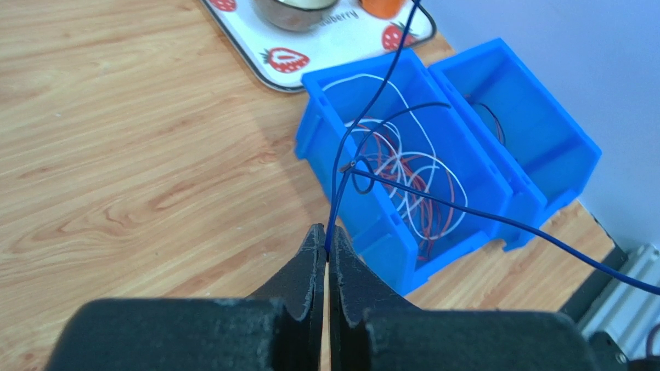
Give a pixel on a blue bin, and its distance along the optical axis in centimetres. column 368, row 229, 35.1 centimetres
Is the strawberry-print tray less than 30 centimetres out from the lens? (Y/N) N
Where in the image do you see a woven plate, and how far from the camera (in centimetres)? I can't see the woven plate here.
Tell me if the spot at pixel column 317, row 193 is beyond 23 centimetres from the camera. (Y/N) Y
